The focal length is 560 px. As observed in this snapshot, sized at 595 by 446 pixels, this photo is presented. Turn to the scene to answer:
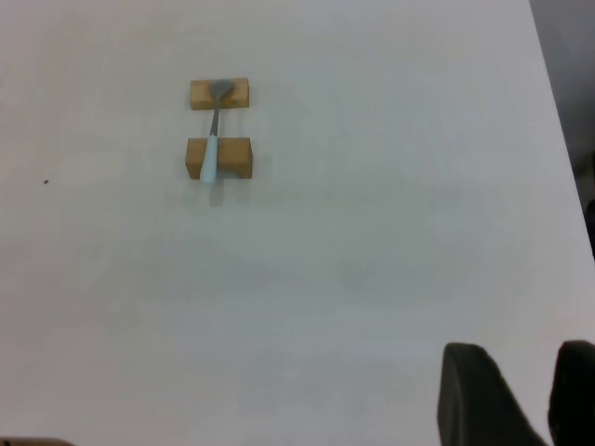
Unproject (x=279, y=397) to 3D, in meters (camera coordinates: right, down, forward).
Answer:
(-0.011, 0.137, 0.456)

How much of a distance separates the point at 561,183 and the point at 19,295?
51.4 centimetres

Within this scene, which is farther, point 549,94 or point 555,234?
point 549,94

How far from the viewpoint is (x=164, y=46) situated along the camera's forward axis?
64.9 cm

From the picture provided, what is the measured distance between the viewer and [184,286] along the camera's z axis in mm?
504

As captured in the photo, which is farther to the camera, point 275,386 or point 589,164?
point 589,164

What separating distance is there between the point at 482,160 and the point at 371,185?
11.6 cm

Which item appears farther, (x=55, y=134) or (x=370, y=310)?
(x=55, y=134)

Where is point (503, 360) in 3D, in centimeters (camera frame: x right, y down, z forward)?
(17.3, 10.9, 47.0)

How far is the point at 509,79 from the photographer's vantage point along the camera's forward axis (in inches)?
24.46

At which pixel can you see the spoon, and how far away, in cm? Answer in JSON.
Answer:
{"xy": [212, 137], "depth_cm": 54.3}

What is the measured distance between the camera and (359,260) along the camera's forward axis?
1.691 feet

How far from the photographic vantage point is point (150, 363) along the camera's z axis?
0.47 metres

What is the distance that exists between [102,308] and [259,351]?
0.469 feet

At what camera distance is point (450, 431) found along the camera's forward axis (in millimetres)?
88

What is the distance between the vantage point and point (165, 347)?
47.8cm

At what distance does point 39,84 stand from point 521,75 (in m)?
0.53

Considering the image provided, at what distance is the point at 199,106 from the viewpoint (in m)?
0.60
